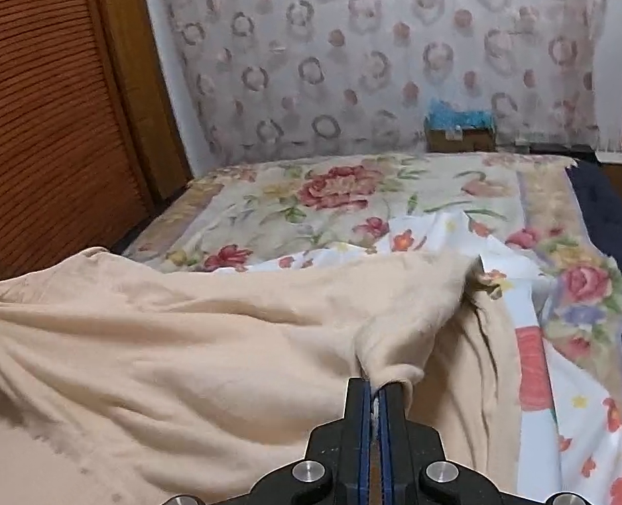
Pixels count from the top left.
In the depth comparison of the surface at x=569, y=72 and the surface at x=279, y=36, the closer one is the surface at x=569, y=72.
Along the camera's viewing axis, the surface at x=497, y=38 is 160cm out.
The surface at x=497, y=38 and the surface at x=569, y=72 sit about 38cm from each other.
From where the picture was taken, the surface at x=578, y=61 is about 150cm away.
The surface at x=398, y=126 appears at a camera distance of 200cm.
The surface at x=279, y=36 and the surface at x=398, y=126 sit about 77cm from each other.
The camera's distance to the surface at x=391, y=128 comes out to 202cm.
